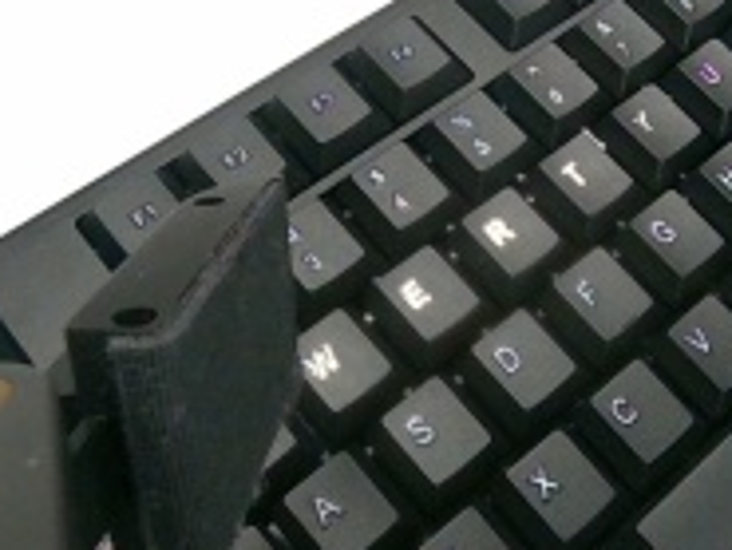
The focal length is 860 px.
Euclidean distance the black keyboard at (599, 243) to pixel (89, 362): 9.9 centimeters
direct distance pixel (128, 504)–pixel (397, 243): 7.8 centimeters
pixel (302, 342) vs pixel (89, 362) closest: Pixel (89, 362)
